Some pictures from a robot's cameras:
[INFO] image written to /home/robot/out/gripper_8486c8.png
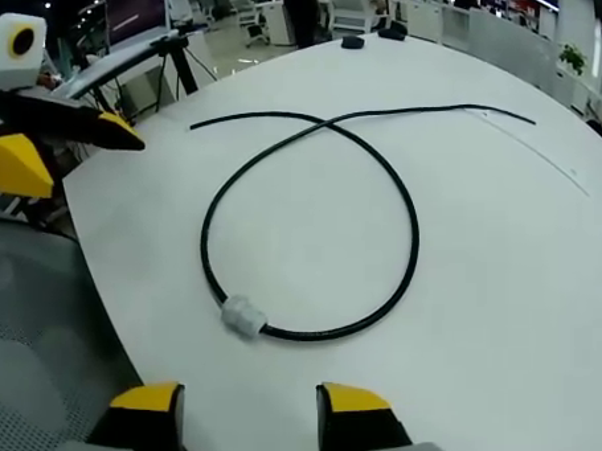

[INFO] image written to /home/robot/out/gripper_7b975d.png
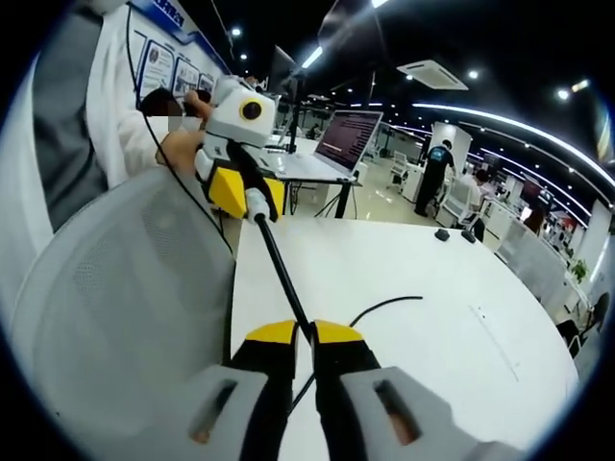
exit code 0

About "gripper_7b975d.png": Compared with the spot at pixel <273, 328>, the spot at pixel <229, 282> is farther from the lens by 10.9 inches.
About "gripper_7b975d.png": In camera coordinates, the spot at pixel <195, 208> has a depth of 12.4 inches.
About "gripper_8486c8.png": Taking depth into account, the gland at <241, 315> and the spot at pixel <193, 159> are 9.7 inches apart.
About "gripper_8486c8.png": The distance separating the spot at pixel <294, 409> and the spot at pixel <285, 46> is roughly 171.0 inches.
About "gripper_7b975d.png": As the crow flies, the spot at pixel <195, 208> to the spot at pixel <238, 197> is 8.9 inches.
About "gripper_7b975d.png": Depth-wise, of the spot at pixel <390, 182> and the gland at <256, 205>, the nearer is the gland at <256, 205>.
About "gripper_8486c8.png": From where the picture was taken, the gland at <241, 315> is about 7.0 inches away.
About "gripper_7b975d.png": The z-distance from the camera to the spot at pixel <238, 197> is 5.6 inches.
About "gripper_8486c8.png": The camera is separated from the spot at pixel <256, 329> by 6.9 inches.
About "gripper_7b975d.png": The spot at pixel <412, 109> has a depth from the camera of 177.3 inches.
